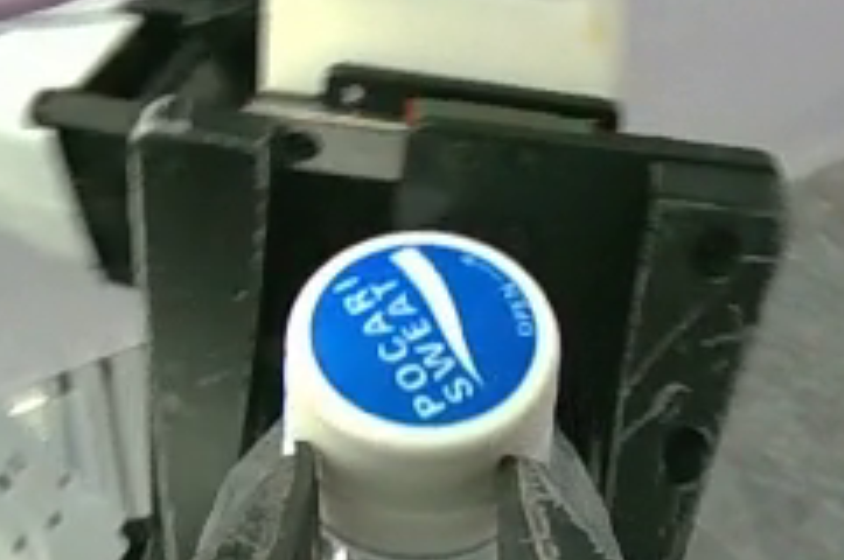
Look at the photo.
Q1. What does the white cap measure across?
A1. 29 mm.

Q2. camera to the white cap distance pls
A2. 147 mm.

